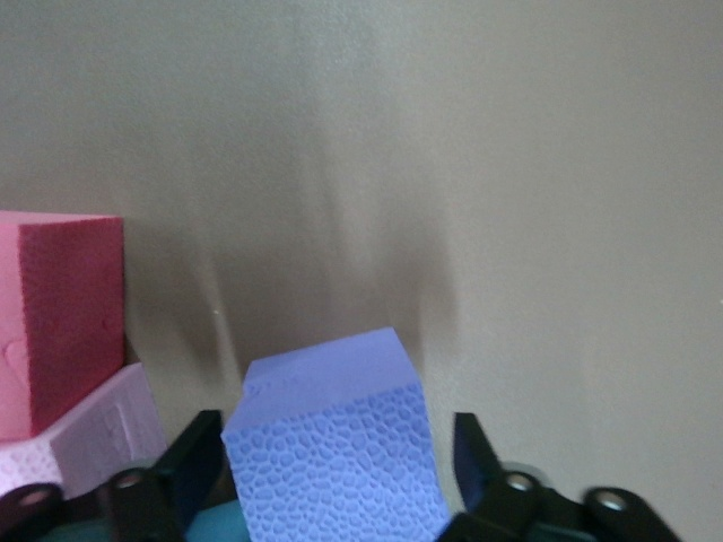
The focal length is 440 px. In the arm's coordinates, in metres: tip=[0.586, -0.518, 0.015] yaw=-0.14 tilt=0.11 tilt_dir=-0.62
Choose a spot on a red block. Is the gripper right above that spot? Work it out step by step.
Red block: pixel (57, 322)
Going straight down, the gripper lands at: (337, 441)
Gap right in the picture: about -0.081 m
Gap up in the picture: about 0.054 m
Picture right, in the arm's axes = (cos(yaw), sin(yaw)) = (cos(-0.14), sin(-0.14)) = (0.990, -0.140)
Picture up, in the arm's axes = (-sin(yaw), cos(yaw)) = (0.140, 0.990)
Move = gap right * picture right + gap up * picture up = -0.081 * (0.990, -0.140) + 0.054 * (0.140, 0.990) = (-0.073, 0.065) m
New position = tip + move = (0.586, -0.518) + (-0.073, 0.065) = (0.513, -0.453) m
Distance to move = sqrt((-0.073)^2 + 0.065^2) = 0.098 m
Lined up (within 0.02 m)? 0.098 >= 0.02, so no
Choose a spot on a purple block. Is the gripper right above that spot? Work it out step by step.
Purple block: pixel (333, 453)
Going straight down, the gripper lands at: (337, 441)
Gap right in the picture: about -0.003 m
Gap up in the picture: about 0.018 m (measured parallel to the ground, though from here the point appears below the landing spot)
Picture right, in the arm's axes = (cos(yaw), sin(yaw)) = (cos(-0.14), sin(-0.14)) = (0.990, -0.140)
Picture up, in the arm's axes = (-sin(yaw), cos(yaw)) = (0.140, 0.990)
Move = gap right * picture right + gap up * picture up = -0.003 * (0.990, -0.140) + 0.018 * (0.140, 0.990) = (0.000, 0.018) m
New position = tip + move = (0.586, -0.518) + (0.000, 0.018) = (0.586, -0.500) m
Distance to move = sqrt(0.000^2 + 0.018^2) = 0.018 m
Lined up (within 0.02 m)? 0.018 < 0.02, so yes
